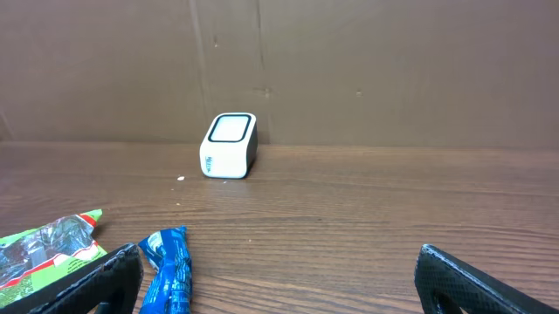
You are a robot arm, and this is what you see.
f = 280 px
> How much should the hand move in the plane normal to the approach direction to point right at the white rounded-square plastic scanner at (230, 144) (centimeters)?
8.8cm left / 12.5cm down
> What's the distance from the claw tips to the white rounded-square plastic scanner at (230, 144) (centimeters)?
43.6cm
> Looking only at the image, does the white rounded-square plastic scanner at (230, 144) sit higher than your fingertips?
yes
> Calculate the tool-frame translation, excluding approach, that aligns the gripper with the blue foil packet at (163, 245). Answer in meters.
0.126m left / 0.148m down
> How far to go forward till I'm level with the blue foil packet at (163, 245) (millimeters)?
170mm
